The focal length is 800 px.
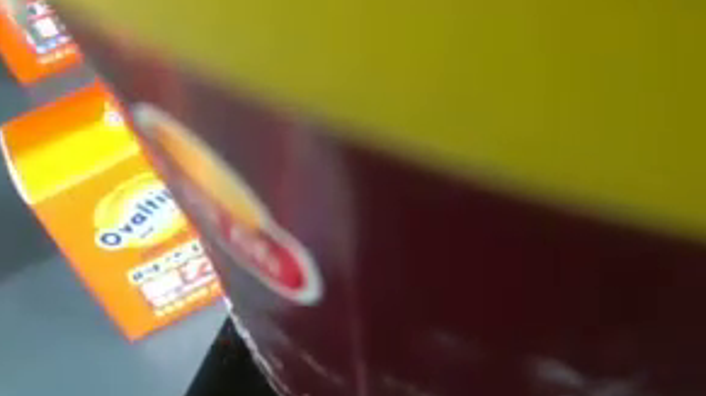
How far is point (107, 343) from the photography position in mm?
335

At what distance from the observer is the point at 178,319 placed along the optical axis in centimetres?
33.8

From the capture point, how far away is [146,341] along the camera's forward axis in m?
0.33

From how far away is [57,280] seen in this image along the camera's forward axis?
0.36m

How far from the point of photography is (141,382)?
12.72 inches

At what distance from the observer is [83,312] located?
1.132 feet

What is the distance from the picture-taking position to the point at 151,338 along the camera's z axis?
33.4cm
